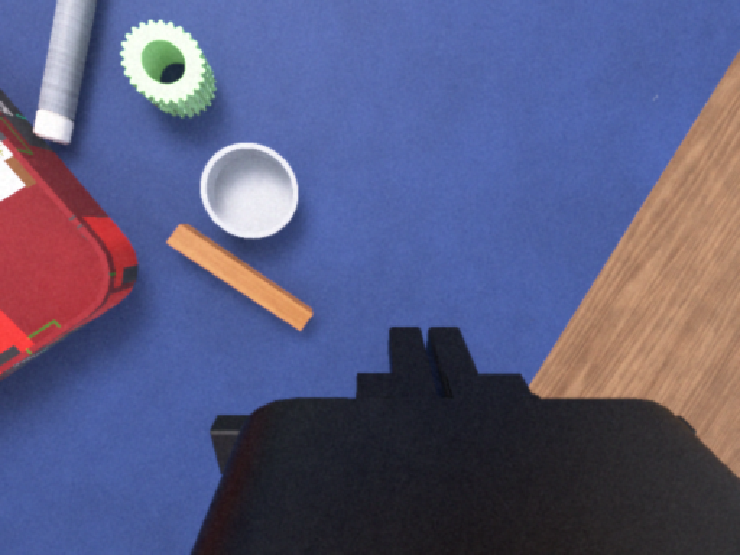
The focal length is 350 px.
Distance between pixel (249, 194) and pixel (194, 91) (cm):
4.0
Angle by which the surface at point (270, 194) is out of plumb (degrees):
90
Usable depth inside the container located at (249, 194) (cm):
1.3
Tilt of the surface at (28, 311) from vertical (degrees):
90
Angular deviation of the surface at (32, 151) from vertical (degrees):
0
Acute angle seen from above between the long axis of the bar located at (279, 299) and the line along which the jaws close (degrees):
37
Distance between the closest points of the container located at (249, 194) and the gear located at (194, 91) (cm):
1.9
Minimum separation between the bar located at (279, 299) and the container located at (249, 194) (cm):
0.9
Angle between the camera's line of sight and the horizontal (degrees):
76
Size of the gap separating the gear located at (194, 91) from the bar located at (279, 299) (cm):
4.1
